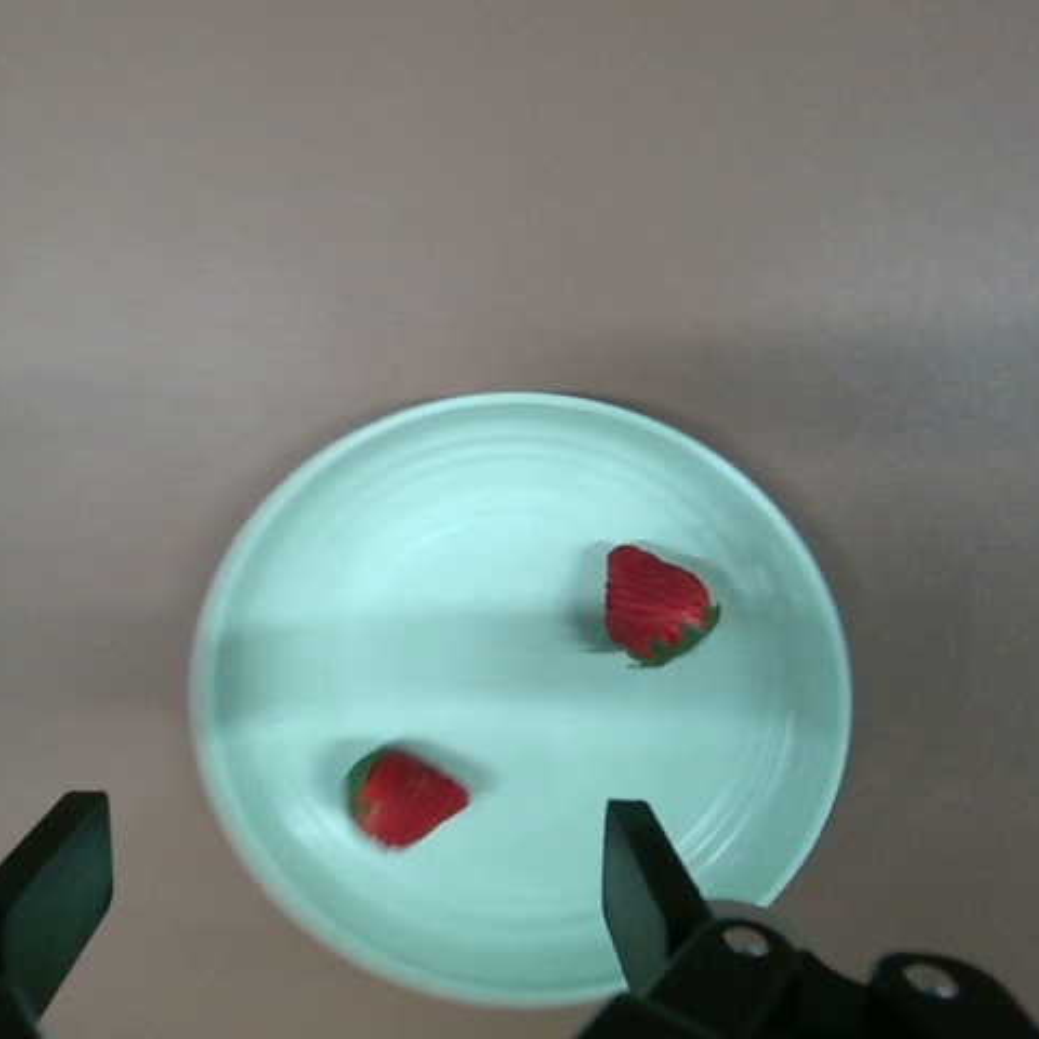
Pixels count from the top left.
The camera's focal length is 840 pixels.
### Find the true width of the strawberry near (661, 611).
0.034 m.

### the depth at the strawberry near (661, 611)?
0.246 m.

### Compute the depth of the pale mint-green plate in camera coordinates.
0.274 m.

